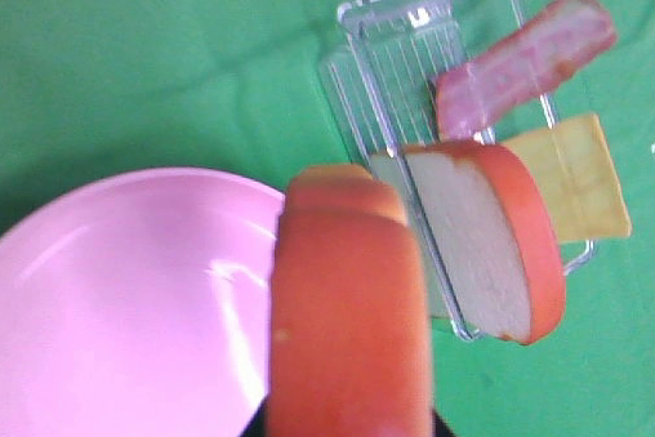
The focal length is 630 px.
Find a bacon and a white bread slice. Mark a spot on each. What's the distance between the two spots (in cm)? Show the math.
Bacon: at (538, 57), depth ~ 39.0 cm
White bread slice: at (489, 218), depth ~ 27.3 cm
Difference in the image plane ~ 12.2 cm
Depth difference = 39.0 - 27.3 = 11.7 cm
Total distance = sqrt(difference in the image plane**2 + depth difference**2) = sqrt(12.2**2 + 11.7**2) = 16.9 cm
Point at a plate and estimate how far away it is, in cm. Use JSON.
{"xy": [99, 344], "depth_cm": 26.7}
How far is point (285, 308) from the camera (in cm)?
7.1
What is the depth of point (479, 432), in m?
0.415
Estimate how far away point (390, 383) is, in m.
0.071
